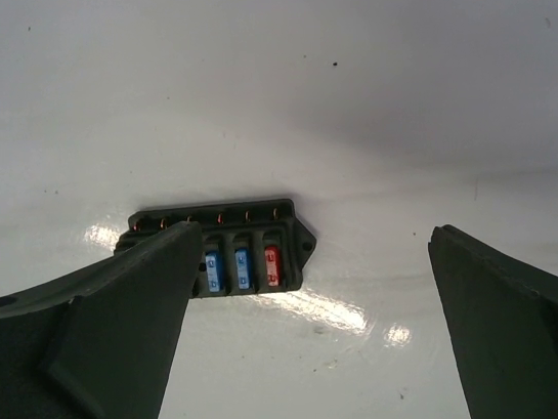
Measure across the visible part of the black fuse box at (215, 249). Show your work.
Actual size: about 5.1 cm
Endpoints: (212, 205), (219, 296)
Size in pixels = sqrt((219 - 212)^2 + (296 - 205)^2) = 91 px
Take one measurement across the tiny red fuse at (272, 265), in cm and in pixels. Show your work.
Actual size: about 2.0 cm
Endpoints: (272, 246), (272, 286)
Size in pixels = 286 - 246 = 40 px
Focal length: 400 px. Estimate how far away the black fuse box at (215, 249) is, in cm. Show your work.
Depth = focal length * actual size / size in pixels = 400 * 5.1 / 91 = 22.4 cm
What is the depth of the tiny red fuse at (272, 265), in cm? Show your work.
Depth = focal length * actual size / size in pixels = 400 * 2.0 / 40 = 20.0 cm
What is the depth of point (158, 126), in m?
0.226
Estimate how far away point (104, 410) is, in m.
0.085
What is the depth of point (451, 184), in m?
0.222
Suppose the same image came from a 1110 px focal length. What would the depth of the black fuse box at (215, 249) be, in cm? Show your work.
Depth = focal length * actual size / size in pixels = 1110 * 5.1 / 91 = 62.2 cm
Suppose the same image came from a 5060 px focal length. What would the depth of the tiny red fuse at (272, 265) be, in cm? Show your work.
Depth = focal length * actual size / size in pixels = 5060 * 2.0 / 40 = 253.0 cm
